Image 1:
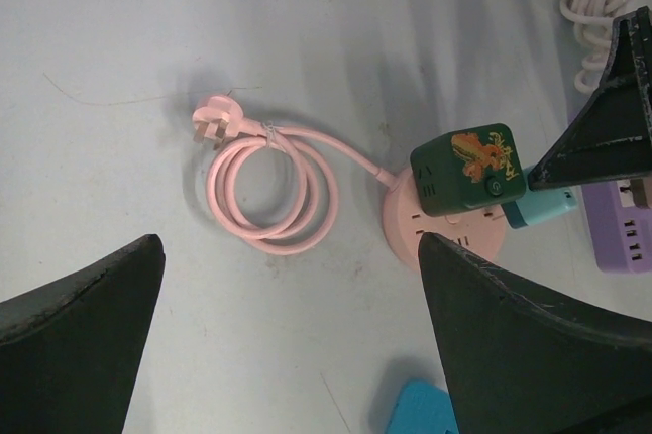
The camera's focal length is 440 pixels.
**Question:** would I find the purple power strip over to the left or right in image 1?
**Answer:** Right.

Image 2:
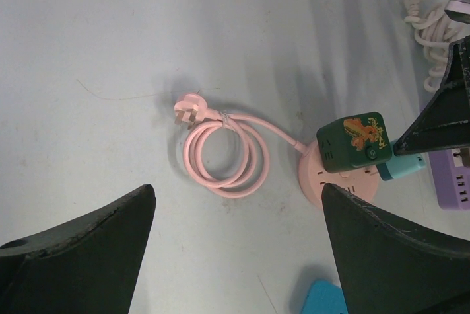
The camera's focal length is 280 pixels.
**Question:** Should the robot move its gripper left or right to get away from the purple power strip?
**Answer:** Left.

